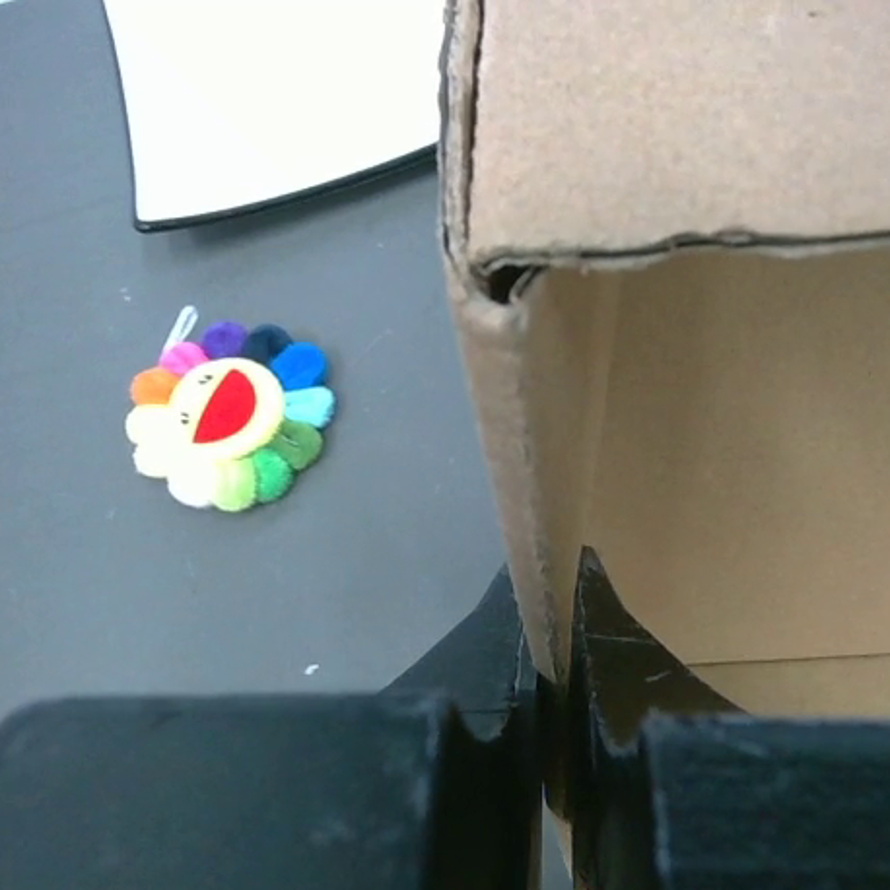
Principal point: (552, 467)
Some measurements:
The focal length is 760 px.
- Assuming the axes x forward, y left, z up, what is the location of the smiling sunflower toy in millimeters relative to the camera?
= 261, 110, 20
